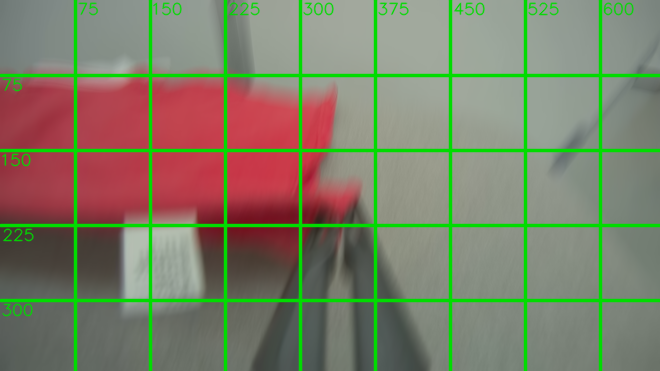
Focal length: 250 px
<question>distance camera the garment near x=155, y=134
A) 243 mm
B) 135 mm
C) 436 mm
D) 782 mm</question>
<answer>A) 243 mm</answer>
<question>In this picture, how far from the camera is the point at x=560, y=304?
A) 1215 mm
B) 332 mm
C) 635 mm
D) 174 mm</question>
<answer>D) 174 mm</answer>
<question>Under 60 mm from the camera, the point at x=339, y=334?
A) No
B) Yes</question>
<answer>A) No</answer>
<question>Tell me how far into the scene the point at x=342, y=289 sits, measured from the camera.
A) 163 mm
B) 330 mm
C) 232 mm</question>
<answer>A) 163 mm</answer>
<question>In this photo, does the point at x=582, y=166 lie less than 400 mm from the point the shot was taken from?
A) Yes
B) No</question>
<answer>B) No</answer>
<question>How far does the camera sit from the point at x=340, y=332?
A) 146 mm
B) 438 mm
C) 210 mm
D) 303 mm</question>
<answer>A) 146 mm</answer>
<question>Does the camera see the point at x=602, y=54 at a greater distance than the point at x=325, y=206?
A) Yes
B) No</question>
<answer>A) Yes</answer>
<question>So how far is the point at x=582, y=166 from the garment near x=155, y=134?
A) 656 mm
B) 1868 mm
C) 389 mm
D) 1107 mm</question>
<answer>D) 1107 mm</answer>
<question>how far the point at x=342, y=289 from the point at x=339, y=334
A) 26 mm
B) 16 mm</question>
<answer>A) 26 mm</answer>
